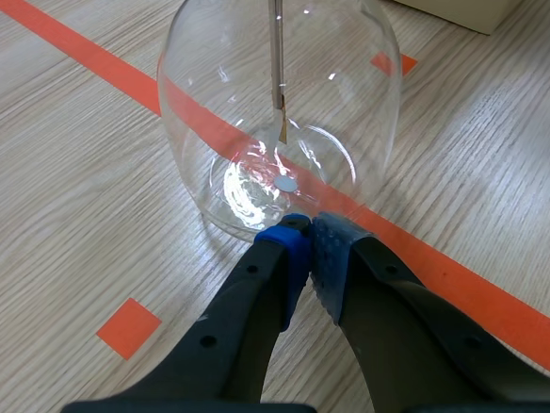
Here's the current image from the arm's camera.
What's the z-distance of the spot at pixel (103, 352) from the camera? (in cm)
approximately 15cm

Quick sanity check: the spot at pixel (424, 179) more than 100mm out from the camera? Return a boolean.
true

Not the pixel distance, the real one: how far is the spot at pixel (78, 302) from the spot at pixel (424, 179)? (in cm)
approximately 17cm

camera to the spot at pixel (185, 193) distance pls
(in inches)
approximately 8in

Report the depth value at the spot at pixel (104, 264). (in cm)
approximately 17cm

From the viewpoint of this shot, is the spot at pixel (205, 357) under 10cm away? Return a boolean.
true

